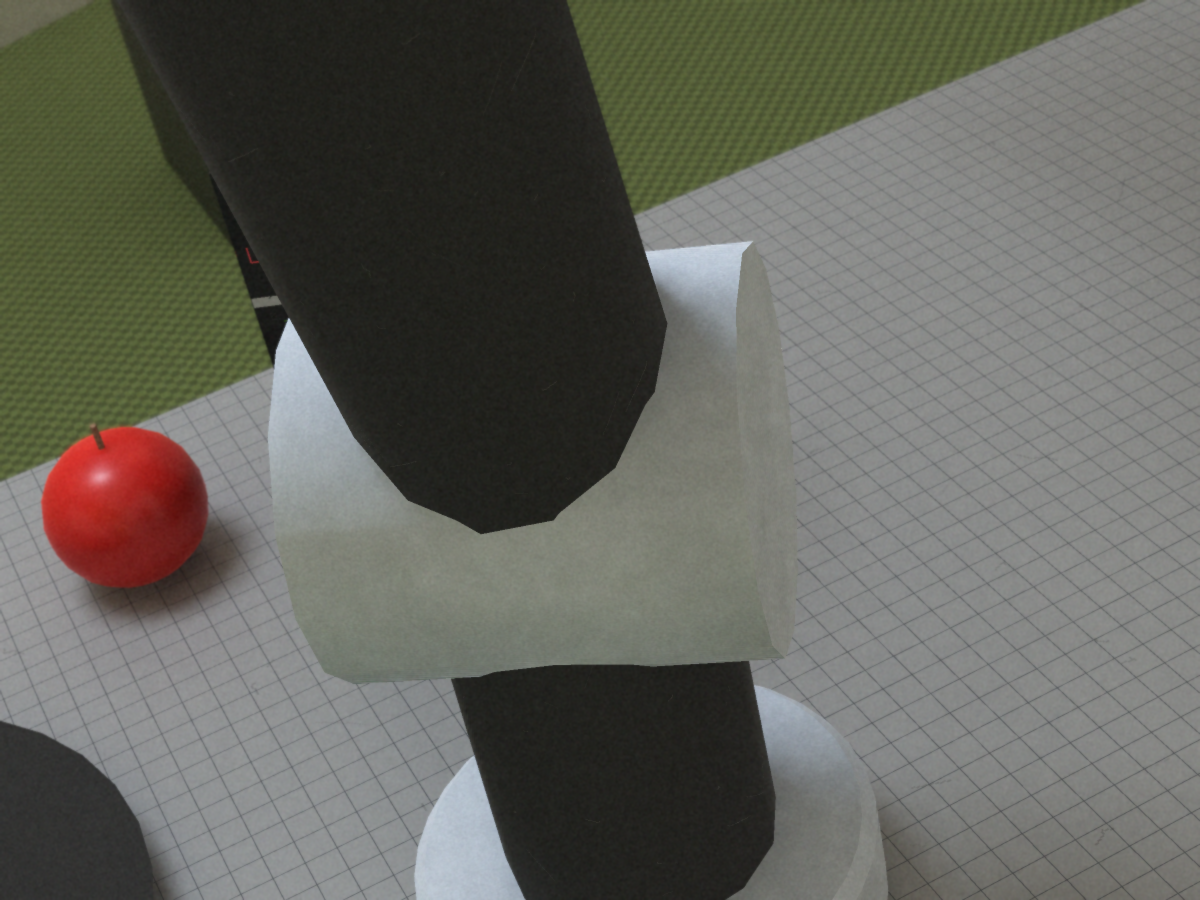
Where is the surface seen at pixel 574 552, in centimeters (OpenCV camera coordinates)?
(-0.6, 2.4, 50.5)

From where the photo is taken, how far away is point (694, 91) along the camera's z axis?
253.9 centimetres

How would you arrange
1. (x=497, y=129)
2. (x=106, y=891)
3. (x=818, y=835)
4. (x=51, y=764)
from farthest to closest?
(x=51, y=764) > (x=106, y=891) > (x=818, y=835) > (x=497, y=129)

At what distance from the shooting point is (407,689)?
2.462 ft

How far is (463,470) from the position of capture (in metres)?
0.485

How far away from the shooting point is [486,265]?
432 mm

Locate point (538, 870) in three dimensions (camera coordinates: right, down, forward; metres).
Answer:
(-0.017, 0.114, 0.599)

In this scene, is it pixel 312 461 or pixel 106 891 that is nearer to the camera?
pixel 312 461

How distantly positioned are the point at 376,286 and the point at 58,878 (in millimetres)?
335

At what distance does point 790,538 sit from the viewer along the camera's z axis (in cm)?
57.1

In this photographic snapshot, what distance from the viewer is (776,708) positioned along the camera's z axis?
0.659 m

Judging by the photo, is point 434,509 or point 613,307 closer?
point 613,307

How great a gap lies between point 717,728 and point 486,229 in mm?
195

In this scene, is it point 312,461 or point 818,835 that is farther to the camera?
point 818,835

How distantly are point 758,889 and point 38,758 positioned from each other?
0.265 meters

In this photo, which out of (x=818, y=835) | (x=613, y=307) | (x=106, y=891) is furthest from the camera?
(x=106, y=891)

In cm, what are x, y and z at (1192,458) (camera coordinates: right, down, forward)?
(20.7, 0.3, 77.0)

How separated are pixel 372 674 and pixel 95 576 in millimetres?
286

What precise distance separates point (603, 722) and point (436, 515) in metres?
0.080

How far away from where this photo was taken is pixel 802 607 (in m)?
0.746

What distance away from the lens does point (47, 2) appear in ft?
9.968

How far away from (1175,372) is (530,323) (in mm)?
426

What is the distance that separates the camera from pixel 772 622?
0.523m
